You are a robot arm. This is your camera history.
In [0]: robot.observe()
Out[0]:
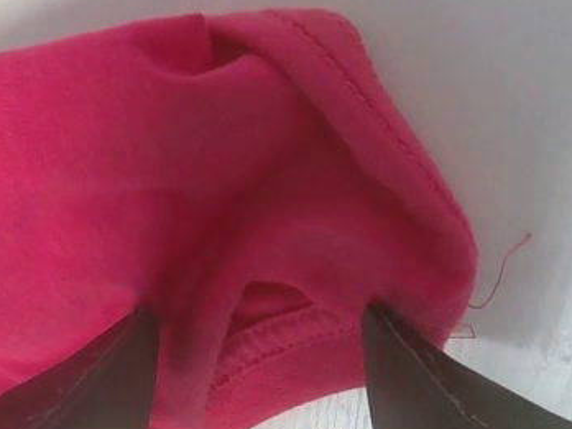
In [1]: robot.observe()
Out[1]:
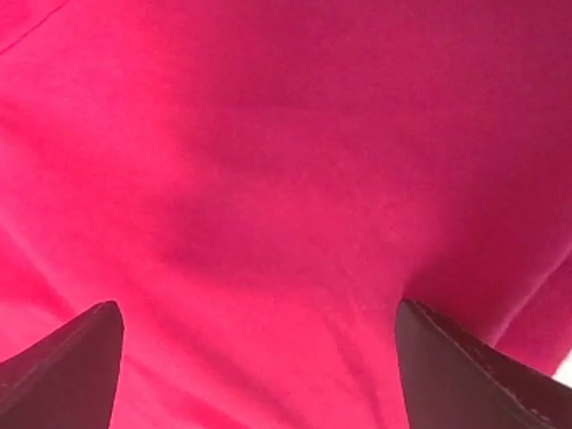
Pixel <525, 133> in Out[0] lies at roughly 12.3 centimetres from the camera.
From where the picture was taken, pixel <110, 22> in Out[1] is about 14.6 centimetres away.
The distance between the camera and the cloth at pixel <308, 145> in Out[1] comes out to 14.2 centimetres.
